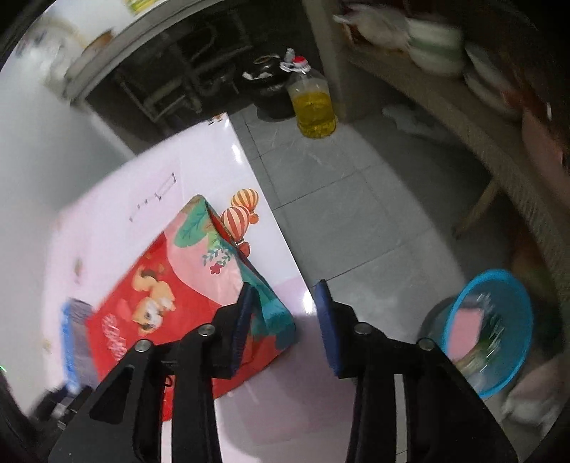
Question: Please compute the straight-line distance between the grey tiled floor seen at (342, 185) and the glossy pink table seen at (200, 164).
[1] 402 millimeters
[2] 589 millimeters
[3] 863 millimeters
Answer: 2

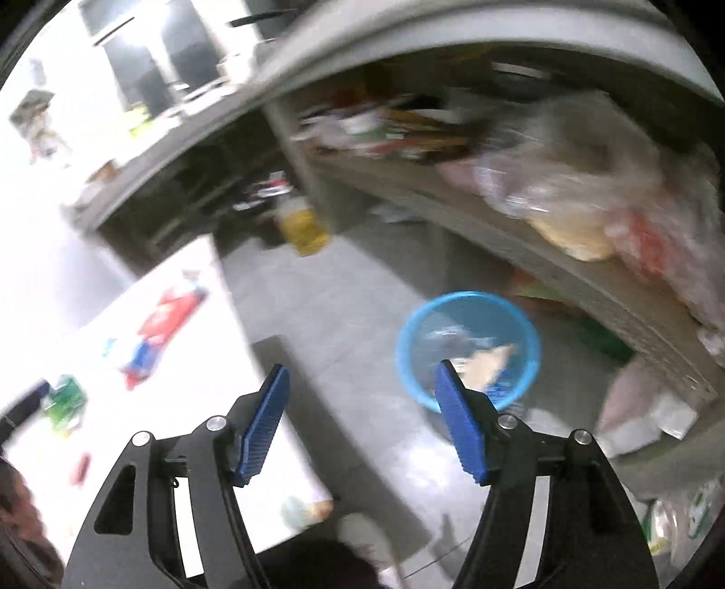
Question: Please compute the straight-line distance between the low grey shelf seen at (567, 272) and pixel (290, 81).
[1] 1386 millimeters
[2] 713 millimeters
Answer: 2

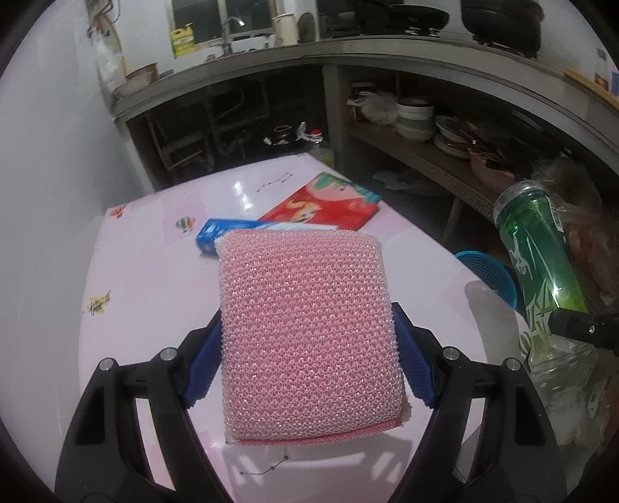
Question: Please compute the straight-line distance between the sponge seen at (308, 333) and pixel (410, 294).
[1] 113 millimeters
[2] 205 millimeters
[3] 372 millimeters
[4] 62 millimeters
Answer: 2

